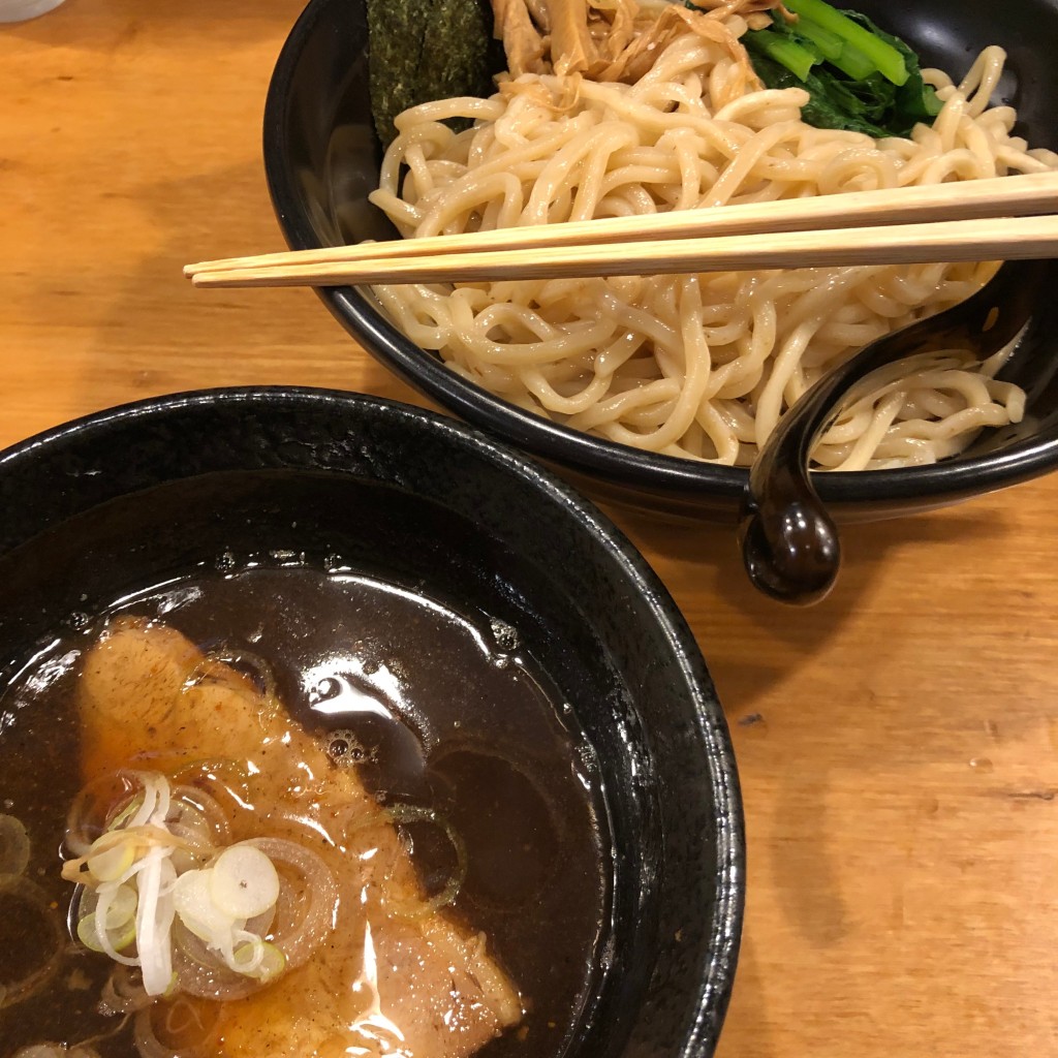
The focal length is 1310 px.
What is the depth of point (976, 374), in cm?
31.8
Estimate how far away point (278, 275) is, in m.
0.29
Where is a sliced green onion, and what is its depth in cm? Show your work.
Position in the image: (244, 882)
Opposite edges: (236, 845), (250, 918)
Apparent size = √((250 - 236)² + (918 - 845)²) = 74 px
Physical size ≈ 1.4 cm
Depth = focal length · physical size / apparent size = 1310 · 1.4 / 74 = 24.8 cm
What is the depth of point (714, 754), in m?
0.23
